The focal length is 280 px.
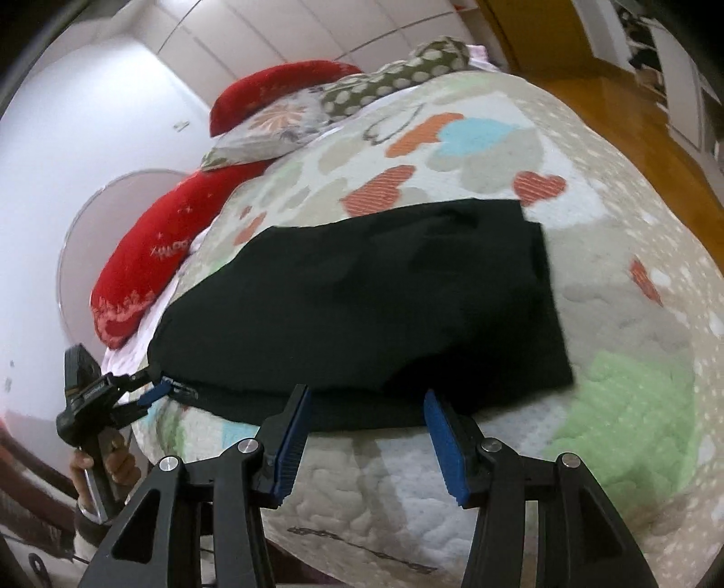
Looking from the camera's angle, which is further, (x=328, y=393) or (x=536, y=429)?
(x=328, y=393)

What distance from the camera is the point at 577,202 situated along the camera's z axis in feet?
0.46

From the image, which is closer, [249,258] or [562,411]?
[562,411]

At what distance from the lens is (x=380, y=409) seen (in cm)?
14.4

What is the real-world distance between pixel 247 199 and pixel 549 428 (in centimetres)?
74.1

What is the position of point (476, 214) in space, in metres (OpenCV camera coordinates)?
(0.070, -0.067, 0.156)

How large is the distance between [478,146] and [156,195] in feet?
6.52

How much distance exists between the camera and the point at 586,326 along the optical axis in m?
0.11

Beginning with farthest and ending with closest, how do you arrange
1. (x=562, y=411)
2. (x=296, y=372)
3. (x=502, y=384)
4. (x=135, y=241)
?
(x=135, y=241) → (x=296, y=372) → (x=502, y=384) → (x=562, y=411)

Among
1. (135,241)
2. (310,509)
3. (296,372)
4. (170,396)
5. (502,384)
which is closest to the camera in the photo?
(502,384)

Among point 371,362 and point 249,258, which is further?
point 249,258

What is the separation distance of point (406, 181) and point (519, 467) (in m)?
0.27

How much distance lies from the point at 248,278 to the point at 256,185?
504 mm

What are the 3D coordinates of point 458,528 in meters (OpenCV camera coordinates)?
(0.044, 0.096, 0.098)

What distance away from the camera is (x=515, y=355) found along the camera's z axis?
11.7 centimetres

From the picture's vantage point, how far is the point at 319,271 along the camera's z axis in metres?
0.22

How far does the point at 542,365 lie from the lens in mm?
110

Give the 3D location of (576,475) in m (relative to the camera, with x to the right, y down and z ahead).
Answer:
(0.063, 0.045, 0.055)

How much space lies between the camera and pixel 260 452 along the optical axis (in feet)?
0.24

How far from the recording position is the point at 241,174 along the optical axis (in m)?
0.74

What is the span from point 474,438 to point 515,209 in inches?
5.51

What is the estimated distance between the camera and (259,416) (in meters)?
0.19

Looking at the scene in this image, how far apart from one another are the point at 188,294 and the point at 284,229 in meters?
0.21
